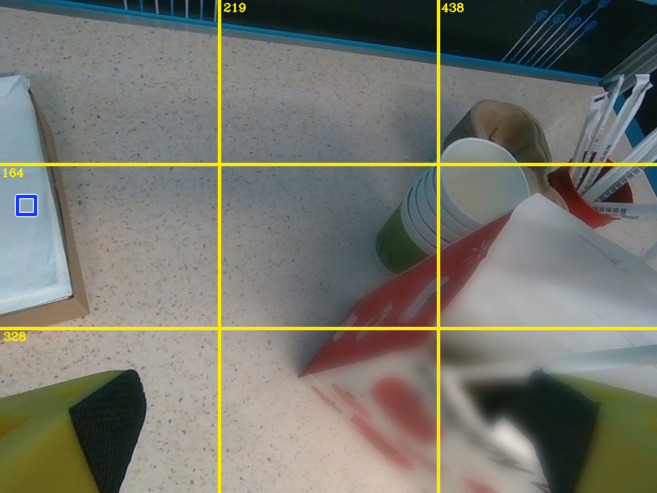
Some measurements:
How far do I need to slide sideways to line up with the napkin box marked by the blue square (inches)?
10 left

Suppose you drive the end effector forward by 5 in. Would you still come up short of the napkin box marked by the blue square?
Yep.

